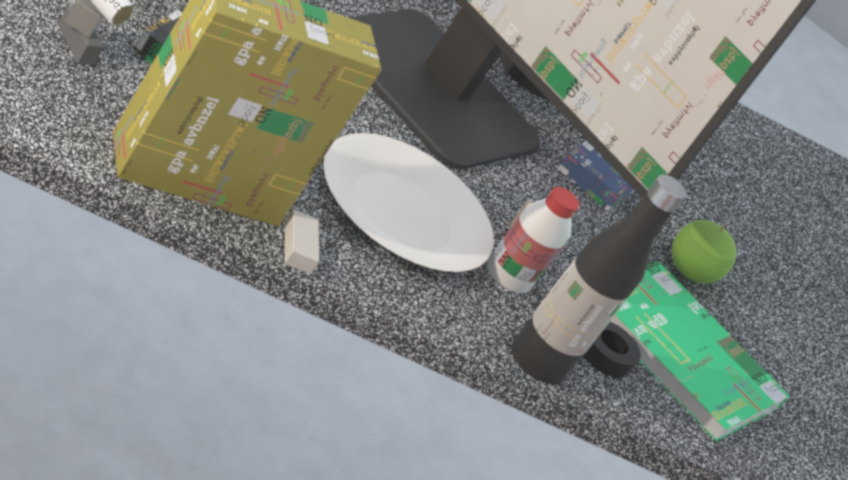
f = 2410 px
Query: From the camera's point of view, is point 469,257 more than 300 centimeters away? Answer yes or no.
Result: No.
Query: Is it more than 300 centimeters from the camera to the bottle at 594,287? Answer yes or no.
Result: No.
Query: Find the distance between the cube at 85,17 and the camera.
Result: 221 centimeters.
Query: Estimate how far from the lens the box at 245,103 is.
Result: 210 centimeters.
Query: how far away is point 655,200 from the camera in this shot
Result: 214 centimeters.
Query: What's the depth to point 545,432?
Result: 352 centimeters.
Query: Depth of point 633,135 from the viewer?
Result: 238 centimeters.
